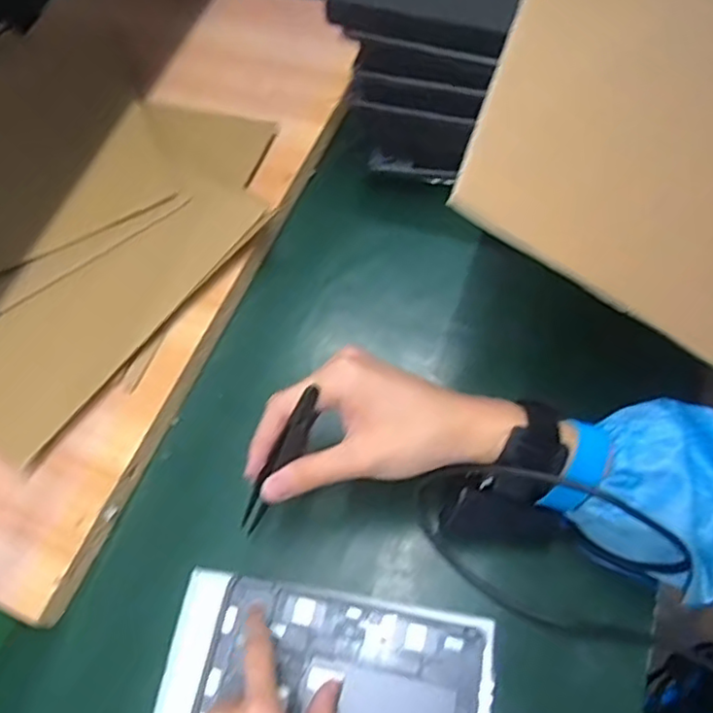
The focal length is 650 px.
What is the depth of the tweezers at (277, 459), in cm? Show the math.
Edge pixels: (318, 388), (243, 527)
Actual size parallel to the image plane ~ 9.3 cm
Apparent size = sqrt((318 - 243)**2 + (527 - 388)**2) = 158 px
Depth = focal length * actual size / apparent size = 650 * 9.3 / 158 = 38.3 cm
